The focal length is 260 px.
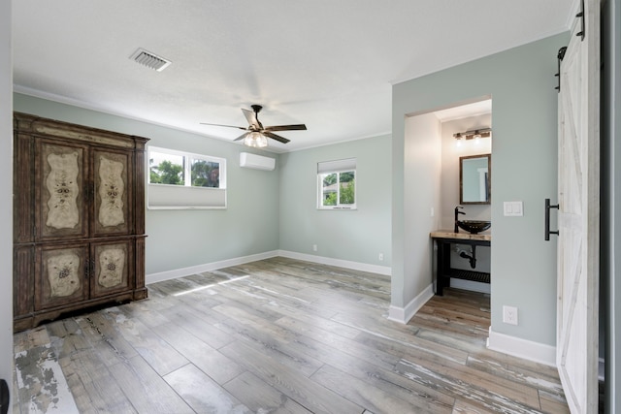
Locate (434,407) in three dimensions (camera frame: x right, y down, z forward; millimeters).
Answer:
(765, 1242, 1592)

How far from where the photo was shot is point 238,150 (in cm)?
534

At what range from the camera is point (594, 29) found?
1.20m

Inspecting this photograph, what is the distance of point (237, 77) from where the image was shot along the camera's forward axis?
2699mm

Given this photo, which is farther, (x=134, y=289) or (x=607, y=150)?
(x=134, y=289)

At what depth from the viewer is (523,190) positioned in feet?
6.95

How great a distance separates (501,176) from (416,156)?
38.6 inches

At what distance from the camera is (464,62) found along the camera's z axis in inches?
93.8

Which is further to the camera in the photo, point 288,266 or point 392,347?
point 288,266

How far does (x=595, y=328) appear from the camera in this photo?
1210mm

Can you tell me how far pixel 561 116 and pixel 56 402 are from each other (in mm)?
3899

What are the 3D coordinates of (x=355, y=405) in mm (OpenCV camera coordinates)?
(282, 1244, 1610)

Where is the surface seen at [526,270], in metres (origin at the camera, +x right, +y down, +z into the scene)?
(1.77, 0.52, 2.11)

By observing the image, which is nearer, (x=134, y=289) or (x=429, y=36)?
(x=429, y=36)

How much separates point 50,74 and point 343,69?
300 centimetres

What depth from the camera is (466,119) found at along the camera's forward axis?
376cm

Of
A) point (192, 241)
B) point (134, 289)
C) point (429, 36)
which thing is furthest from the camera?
point (192, 241)

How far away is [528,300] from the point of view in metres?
2.10

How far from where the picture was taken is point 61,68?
2.53 meters

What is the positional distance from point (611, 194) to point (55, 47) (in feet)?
12.8

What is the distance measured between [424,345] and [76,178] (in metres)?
4.02

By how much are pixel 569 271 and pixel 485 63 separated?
5.97ft

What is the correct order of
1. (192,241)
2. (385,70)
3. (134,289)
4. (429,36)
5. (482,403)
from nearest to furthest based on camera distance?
(482,403), (429,36), (385,70), (134,289), (192,241)
